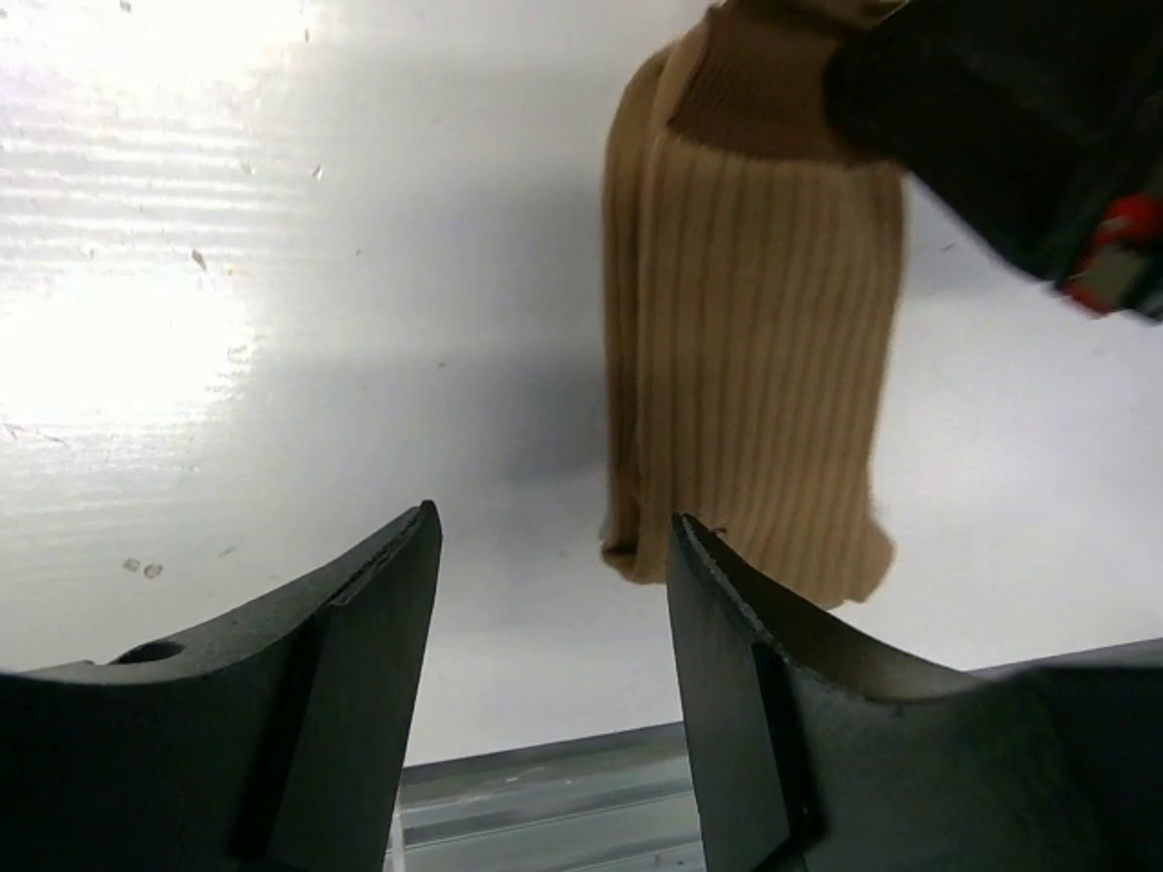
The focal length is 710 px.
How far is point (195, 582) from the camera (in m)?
0.192
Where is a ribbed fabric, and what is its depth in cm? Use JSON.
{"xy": [753, 264], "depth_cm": 18.0}
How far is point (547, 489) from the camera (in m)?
0.210
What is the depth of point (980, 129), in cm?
13.6
